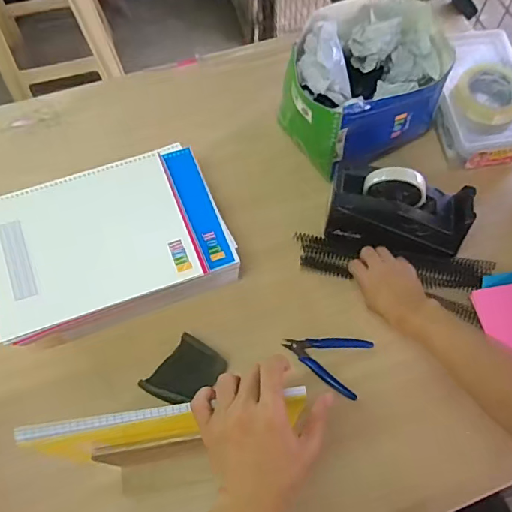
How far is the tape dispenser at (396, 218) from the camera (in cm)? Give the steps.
Opposite edges: (329, 200), (471, 227)
True span ≈ 21.0 cm
Span in pixels = √((471 - 329)² + (227 - 200)²) = 145 px
Focal length ≈ 460 px
Depth = focal length × true span / span in pixels = 460 × 21.0 / 145 = 66.6 cm
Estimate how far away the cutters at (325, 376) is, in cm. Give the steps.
Opposite edges: (281, 345), (373, 345)
True span ≈ 12.7 cm
Span in pixels = 373 - 281 = 92 px
Depth = focal length × true span / span in pixels = 460 × 12.7 / 92 = 63.5 cm
